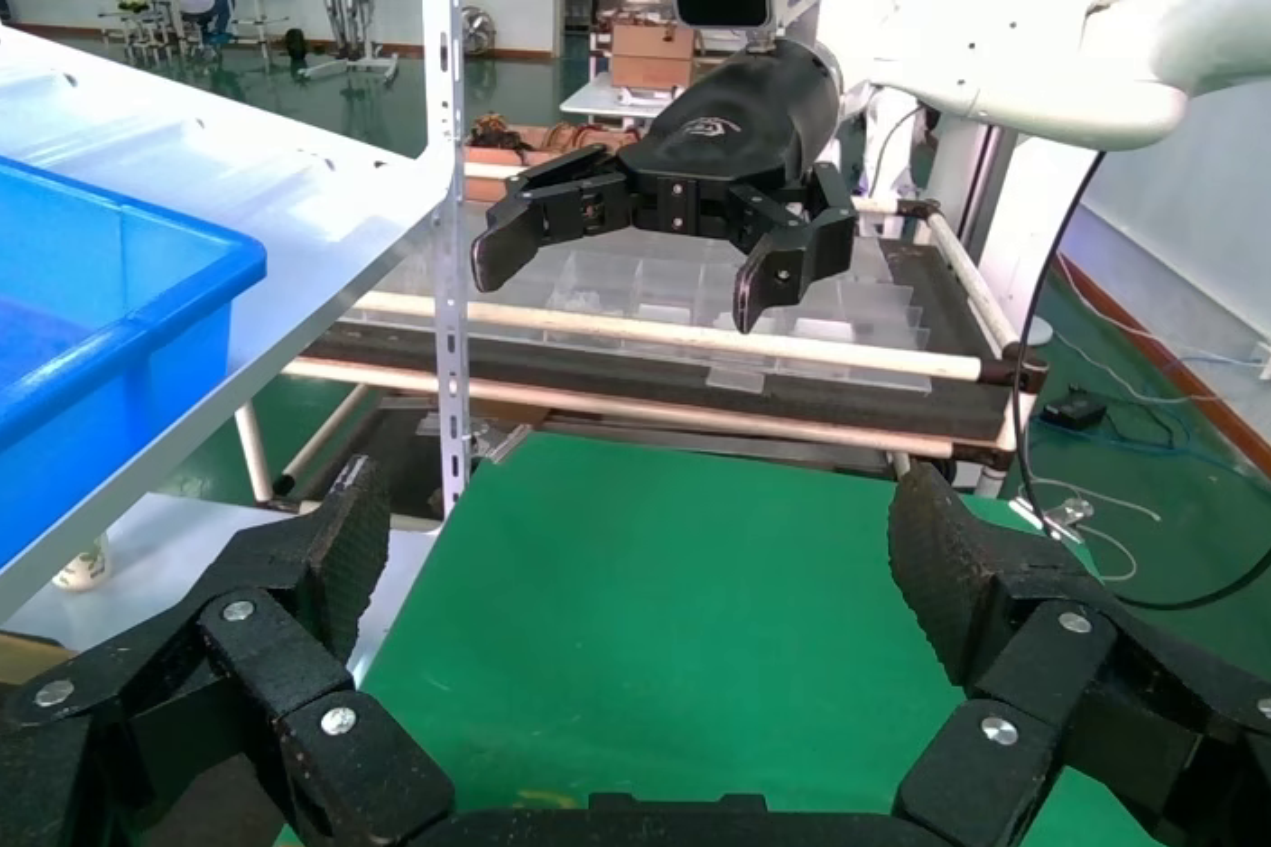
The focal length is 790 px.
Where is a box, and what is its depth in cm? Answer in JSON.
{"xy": [649, 49], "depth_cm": 262.7}
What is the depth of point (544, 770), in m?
0.482
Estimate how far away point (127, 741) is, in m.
0.095
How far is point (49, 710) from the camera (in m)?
0.090
